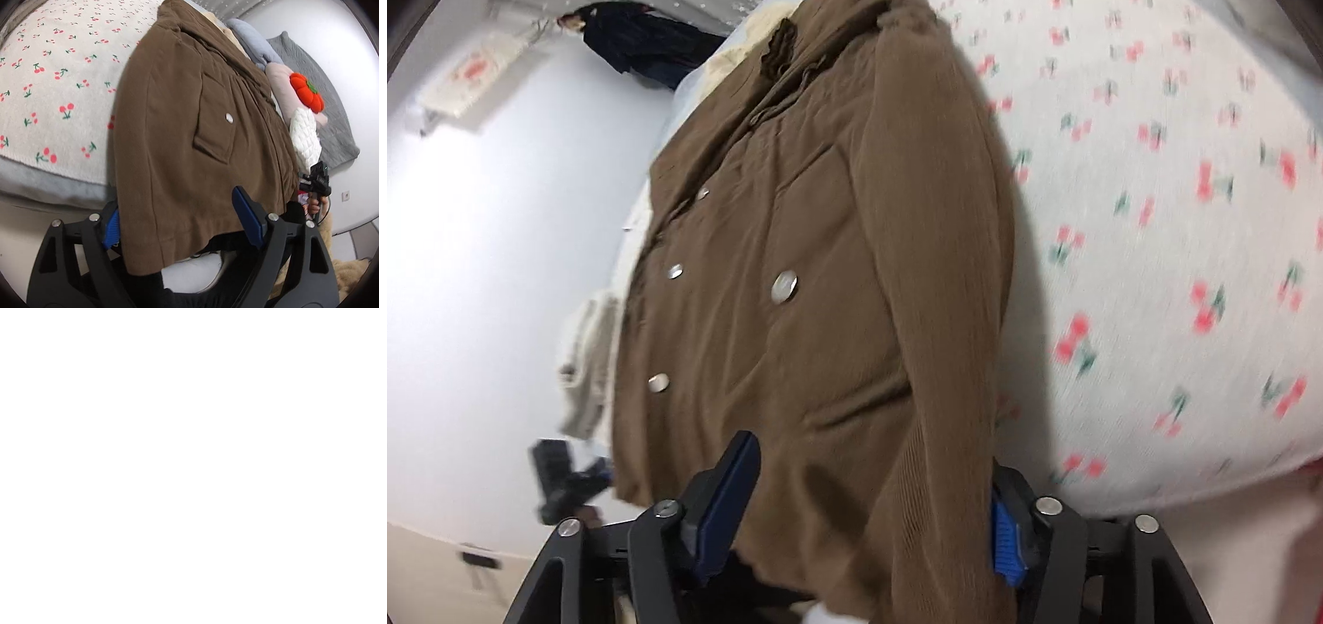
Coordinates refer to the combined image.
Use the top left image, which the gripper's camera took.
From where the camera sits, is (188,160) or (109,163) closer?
(109,163)

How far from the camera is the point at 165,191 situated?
120 millimetres

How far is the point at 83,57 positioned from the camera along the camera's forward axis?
104 millimetres

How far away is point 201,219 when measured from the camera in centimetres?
13.5

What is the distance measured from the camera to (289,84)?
2.399 ft

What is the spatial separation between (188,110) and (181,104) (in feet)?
0.035

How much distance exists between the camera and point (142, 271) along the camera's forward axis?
0.251 ft

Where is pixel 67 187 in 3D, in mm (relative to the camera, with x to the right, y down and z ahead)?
(-83, 24, 77)

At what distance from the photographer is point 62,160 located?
0.251 ft

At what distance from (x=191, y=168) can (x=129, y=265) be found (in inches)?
4.13

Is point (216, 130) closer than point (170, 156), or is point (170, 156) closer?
point (170, 156)

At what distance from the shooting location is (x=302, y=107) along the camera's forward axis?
0.683m

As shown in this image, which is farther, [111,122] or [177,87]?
[177,87]

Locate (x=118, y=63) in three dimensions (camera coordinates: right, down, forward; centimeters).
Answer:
(-7.5, -10.5, 13.0)

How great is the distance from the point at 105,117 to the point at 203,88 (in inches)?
5.52

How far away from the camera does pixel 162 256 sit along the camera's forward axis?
0.093 metres

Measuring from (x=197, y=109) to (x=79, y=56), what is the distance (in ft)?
0.526

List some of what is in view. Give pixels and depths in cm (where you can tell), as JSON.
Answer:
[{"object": "brown coat", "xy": [180, 132], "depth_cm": 14.8}, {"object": "pale blue folded quilt", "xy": [256, 45], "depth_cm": 88.3}, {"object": "pink pillow", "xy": [282, 78], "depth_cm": 75.8}, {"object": "grey quilted cover", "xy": [327, 99]}, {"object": "orange pumpkin cushion", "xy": [308, 92]}]
